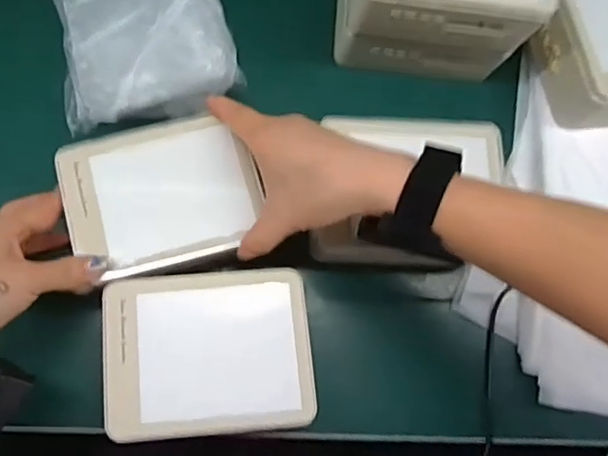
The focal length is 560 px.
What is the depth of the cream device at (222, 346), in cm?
38.2
